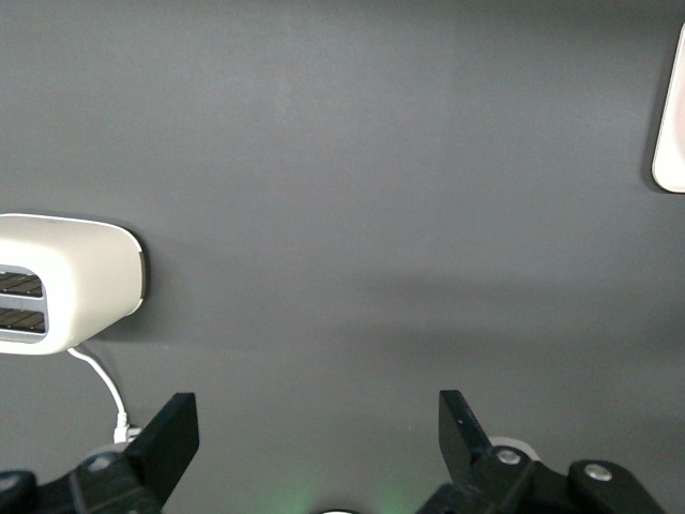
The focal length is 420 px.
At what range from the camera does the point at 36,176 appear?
577 millimetres

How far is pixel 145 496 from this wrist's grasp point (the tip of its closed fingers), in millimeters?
84

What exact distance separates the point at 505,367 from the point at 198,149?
0.53 meters

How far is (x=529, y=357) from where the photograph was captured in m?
0.60

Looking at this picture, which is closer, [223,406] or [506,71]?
[506,71]

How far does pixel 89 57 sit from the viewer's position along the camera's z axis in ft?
1.76

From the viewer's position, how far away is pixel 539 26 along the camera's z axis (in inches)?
19.79

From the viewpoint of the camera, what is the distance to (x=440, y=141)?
54.0 cm

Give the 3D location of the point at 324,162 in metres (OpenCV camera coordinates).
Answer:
(-0.028, -0.132, 0.553)

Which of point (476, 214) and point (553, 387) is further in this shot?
point (553, 387)

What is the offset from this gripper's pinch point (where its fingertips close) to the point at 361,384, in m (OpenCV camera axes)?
(0.034, 0.124, 0.463)

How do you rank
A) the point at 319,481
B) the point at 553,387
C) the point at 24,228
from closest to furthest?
the point at 24,228
the point at 553,387
the point at 319,481

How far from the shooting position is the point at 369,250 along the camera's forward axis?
1.896ft

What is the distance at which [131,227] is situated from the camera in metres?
0.59

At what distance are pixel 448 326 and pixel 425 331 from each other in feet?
0.11

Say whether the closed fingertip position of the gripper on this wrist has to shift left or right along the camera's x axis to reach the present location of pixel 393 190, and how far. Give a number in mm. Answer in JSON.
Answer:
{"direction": "right", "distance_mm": 74}

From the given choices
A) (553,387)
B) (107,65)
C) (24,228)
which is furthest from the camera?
(553,387)

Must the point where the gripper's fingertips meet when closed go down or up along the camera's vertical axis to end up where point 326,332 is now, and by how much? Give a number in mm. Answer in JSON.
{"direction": "down", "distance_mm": 42}

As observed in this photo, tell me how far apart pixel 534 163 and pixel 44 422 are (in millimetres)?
846

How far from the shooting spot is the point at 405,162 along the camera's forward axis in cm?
54.8

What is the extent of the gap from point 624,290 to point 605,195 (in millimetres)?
139

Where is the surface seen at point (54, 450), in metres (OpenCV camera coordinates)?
(-0.484, 0.313, 0.682)

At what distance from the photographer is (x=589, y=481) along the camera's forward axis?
9.4 cm

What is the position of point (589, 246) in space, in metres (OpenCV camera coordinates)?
(0.332, -0.020, 0.562)

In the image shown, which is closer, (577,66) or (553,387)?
(577,66)

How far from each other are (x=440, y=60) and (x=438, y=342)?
0.38 meters

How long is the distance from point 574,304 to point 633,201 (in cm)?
15.6
